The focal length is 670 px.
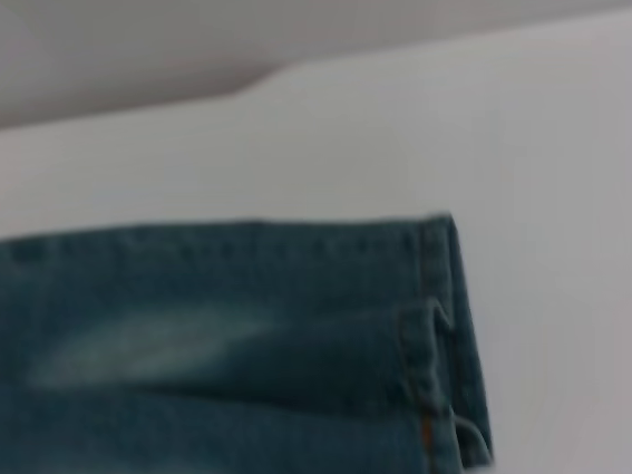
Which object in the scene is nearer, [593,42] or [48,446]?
[48,446]

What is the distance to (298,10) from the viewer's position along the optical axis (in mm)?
495

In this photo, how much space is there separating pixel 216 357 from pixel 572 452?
188mm

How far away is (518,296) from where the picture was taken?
0.379 metres

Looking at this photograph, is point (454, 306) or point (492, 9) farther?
point (492, 9)

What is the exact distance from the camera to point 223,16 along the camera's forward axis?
50.1cm

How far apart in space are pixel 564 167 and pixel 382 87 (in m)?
0.152

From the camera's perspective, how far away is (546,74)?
1.554 feet

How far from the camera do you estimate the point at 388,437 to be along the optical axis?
32.7cm

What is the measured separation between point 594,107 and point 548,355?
0.182 meters

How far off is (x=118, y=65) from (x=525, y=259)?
35.6 cm

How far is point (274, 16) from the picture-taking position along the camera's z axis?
0.500 metres

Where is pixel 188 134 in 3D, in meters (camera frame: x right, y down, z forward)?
(-0.101, -0.082, 0.537)

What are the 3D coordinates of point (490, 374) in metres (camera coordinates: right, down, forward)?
(0.092, 0.072, 0.357)

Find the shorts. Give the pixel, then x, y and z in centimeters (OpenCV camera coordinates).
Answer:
(441, 336), at (6.8, 5.4, 36.6)

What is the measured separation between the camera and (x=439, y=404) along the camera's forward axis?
0.327m

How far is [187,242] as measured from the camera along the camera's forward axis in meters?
0.462
